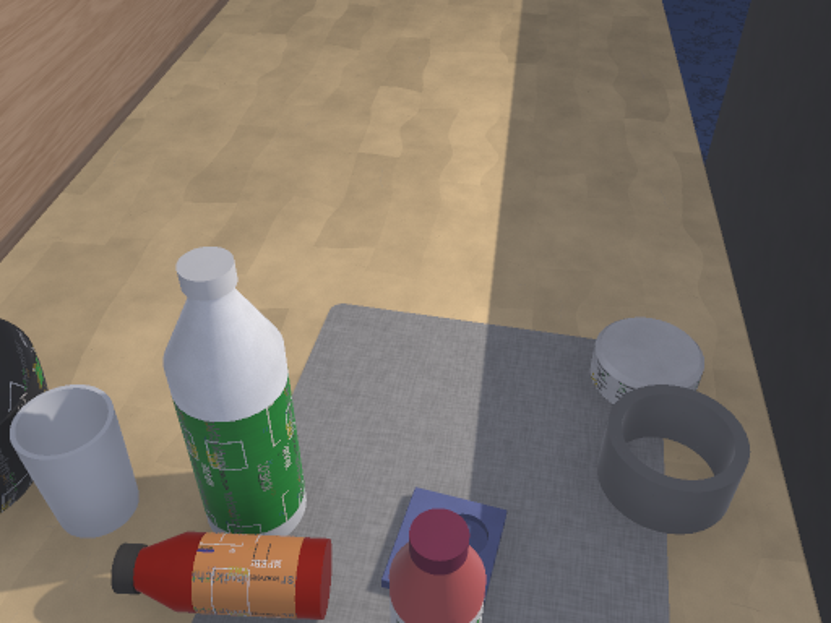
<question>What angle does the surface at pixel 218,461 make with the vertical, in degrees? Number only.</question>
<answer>0</answer>
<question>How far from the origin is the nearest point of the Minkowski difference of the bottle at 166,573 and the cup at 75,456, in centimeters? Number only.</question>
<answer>3</answer>
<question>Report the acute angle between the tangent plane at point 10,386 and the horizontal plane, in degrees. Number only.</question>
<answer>70</answer>
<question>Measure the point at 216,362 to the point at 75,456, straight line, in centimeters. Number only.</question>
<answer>13</answer>
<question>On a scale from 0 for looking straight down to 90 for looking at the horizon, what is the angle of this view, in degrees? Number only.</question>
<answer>49</answer>
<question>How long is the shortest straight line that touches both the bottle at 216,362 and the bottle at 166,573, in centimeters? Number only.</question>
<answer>1</answer>
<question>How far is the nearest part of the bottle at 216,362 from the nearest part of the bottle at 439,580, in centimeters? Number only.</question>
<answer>10</answer>
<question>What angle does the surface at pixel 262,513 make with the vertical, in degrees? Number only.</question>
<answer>0</answer>
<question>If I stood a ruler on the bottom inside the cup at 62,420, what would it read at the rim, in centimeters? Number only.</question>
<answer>8</answer>
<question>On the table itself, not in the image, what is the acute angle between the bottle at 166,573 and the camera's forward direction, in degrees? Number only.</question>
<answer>87</answer>
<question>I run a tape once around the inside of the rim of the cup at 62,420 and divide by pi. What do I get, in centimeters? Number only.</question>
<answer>6</answer>
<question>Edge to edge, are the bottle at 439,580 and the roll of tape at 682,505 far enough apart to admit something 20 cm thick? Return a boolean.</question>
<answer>False</answer>
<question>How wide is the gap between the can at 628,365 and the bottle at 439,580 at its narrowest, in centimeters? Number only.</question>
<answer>22</answer>
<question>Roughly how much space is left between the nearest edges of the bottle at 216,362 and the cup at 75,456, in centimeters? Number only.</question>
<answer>5</answer>
